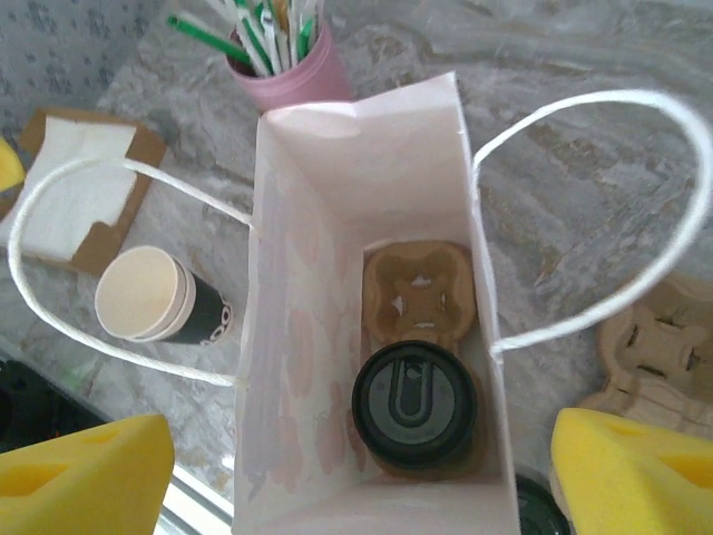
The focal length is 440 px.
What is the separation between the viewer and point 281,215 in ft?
0.849

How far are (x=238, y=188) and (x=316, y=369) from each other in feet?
1.123

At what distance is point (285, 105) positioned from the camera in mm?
434

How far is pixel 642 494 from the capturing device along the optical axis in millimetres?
66

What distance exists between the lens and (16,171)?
0.660 feet

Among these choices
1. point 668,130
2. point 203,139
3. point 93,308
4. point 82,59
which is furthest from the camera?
point 82,59

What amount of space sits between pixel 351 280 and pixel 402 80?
1.001 feet

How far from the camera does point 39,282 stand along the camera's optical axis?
0.601 m

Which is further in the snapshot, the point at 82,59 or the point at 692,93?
the point at 82,59

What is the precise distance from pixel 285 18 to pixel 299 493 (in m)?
0.347

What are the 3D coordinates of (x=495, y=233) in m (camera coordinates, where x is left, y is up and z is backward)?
(-0.145, 0.037, -0.461)

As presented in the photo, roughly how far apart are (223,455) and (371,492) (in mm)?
235

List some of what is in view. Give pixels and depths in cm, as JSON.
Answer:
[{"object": "brown carrier", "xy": [421, 292], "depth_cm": 45.4}, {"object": "black lid", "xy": [414, 405], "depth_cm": 29.8}]

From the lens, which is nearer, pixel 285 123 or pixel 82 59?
pixel 285 123

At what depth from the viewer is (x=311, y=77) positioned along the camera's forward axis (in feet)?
1.365

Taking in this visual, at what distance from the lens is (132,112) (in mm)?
667

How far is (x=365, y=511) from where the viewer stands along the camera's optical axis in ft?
0.689

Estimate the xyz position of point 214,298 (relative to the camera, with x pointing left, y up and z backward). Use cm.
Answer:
(15.2, -3.2, -46.1)
